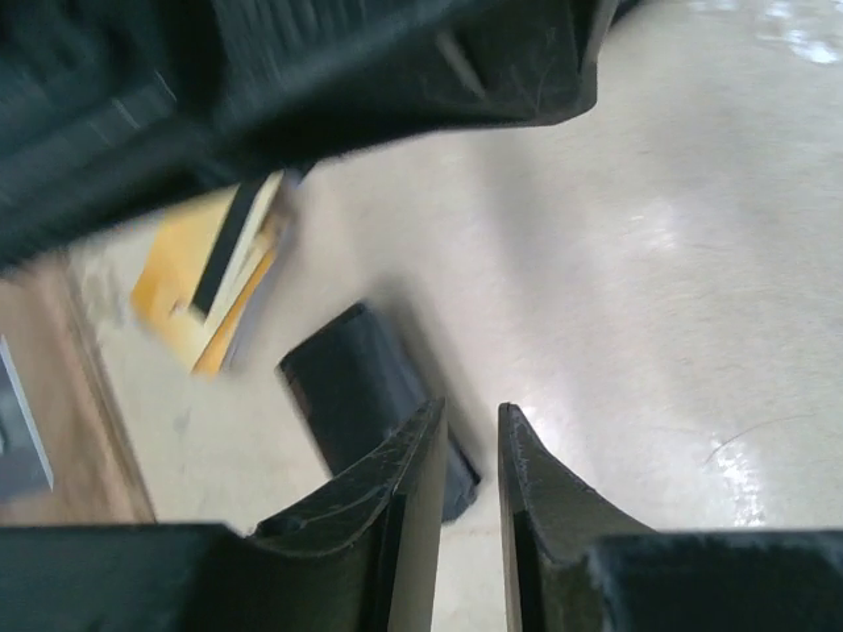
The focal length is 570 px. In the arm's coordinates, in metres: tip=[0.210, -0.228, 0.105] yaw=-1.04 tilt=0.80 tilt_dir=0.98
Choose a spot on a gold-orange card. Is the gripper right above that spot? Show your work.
Gold-orange card: pixel (185, 282)
Going straight down, the gripper lands at: (571, 351)
Offset right in the picture ~ -0.188 m
Offset up in the picture ~ 0.023 m
Picture right, in the arm's axes = (cos(yaw), sin(yaw)) = (cos(-1.04), sin(-1.04)) = (0.506, -0.862)
Picture up, in the arm's axes = (-sin(yaw), cos(yaw)) = (0.862, 0.506)
Move = offset right * picture right + offset up * picture up = -0.188 * (0.506, -0.862) + 0.023 * (0.862, 0.506) = (-0.075, 0.174) m
Goal = tip + move = (0.210, -0.228) + (-0.075, 0.174) = (0.135, -0.054) m
Distance to move = sqrt((-0.075)**2 + 0.174**2) = 0.189 m
Lined up (within 0.02 m)? 0.189 >= 0.02, so no
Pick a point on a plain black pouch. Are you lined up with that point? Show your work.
Plain black pouch: pixel (356, 387)
Going straight down, the gripper lands at: (571, 351)
Offset right in the picture ~ -0.087 m
Offset up in the picture ~ -0.018 m
Picture right, in the arm's axes = (cos(yaw), sin(yaw)) = (cos(-1.04), sin(-1.04)) = (0.506, -0.862)
Picture up, in the arm's axes = (-sin(yaw), cos(yaw)) = (0.862, 0.506)
Move = offset right * picture right + offset up * picture up = -0.087 * (0.506, -0.862) + (-0.018) * (0.862, 0.506) = (-0.060, 0.066) m
Goal = tip + move = (0.210, -0.228) + (-0.060, 0.066) = (0.150, -0.162) m
Distance to move = sqrt((-0.060)**2 + 0.066**2) = 0.089 m
Lined up (within 0.02 m)? 0.089 >= 0.02, so no
